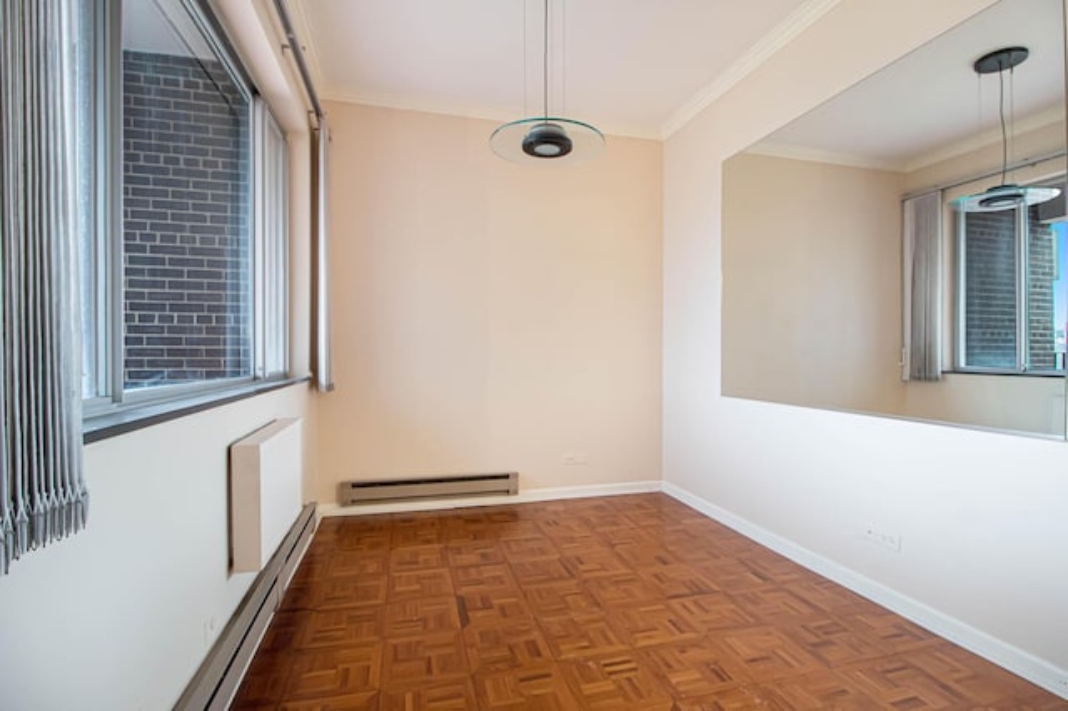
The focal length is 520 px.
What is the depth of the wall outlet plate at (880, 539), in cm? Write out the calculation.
Opposite edges: (864, 534), (902, 543)
Physical span ≈ 18.8 cm
Span in pixels = √((902 - 864)² + (543 - 534)²) = 39 px
Depth = focal length · physical span / span in pixels = 520 · 18.8 / 39 = 250.7 cm
